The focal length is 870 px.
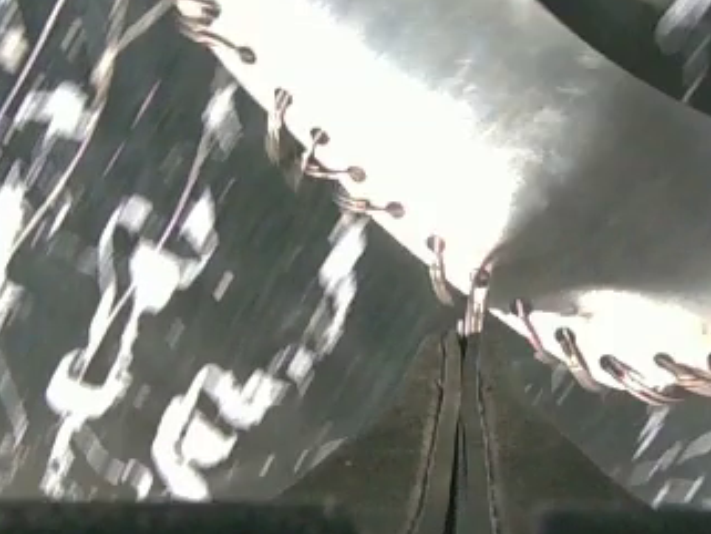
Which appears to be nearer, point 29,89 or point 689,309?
point 689,309

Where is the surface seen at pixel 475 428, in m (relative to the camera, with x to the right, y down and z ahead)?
(0.014, 0.019, 0.100)

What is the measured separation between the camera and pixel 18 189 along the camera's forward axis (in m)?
0.24

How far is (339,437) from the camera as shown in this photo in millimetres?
242

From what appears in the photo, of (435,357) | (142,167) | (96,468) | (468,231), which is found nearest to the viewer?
(435,357)

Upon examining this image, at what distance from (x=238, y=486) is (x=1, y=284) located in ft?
0.31

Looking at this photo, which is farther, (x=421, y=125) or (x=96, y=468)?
(x=96, y=468)

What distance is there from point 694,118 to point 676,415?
0.259 ft

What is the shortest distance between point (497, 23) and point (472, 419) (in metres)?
0.07

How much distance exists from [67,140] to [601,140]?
141 mm

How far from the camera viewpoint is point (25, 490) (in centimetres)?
34.9

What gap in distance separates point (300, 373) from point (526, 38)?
12.4 cm

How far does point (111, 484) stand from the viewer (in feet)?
1.03

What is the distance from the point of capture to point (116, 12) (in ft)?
0.63

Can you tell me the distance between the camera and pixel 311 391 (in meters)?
0.24

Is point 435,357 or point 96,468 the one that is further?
point 96,468

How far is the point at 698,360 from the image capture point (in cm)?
14.3

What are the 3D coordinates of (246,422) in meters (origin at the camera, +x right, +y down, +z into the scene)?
(-0.030, 0.044, 0.258)

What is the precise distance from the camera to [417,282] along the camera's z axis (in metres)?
0.20

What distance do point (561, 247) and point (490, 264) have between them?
1.4 cm

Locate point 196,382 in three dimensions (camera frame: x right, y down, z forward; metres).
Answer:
(-0.045, 0.033, 0.258)

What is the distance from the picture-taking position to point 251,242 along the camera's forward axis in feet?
0.70

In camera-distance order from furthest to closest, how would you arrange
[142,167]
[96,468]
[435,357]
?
[96,468]
[142,167]
[435,357]
